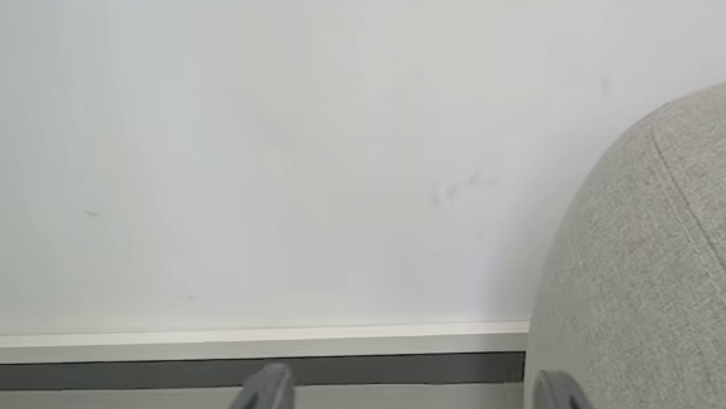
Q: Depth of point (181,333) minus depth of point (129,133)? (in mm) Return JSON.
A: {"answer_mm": 92}
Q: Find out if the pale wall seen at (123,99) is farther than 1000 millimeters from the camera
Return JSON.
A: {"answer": false}
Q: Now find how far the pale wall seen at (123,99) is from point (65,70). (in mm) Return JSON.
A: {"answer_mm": 39}
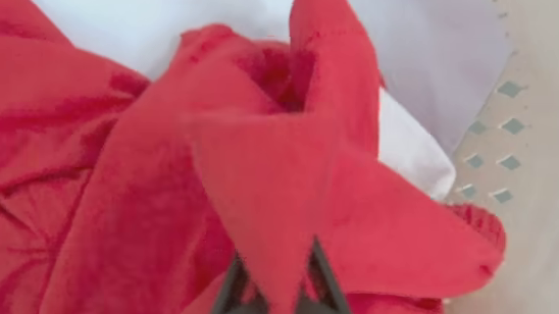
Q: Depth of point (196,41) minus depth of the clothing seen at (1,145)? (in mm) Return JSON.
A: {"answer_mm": 24}
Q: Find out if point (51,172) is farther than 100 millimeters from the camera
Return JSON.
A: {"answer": true}
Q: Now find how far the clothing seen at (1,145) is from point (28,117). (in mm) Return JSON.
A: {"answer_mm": 12}
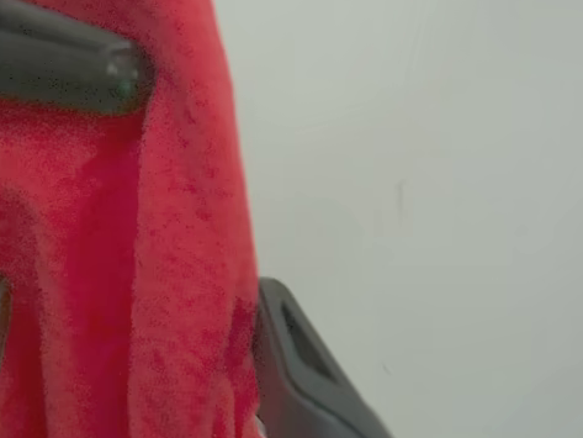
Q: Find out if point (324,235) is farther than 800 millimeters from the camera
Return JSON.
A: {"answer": false}
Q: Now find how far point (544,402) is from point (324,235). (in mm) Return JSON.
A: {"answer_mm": 251}
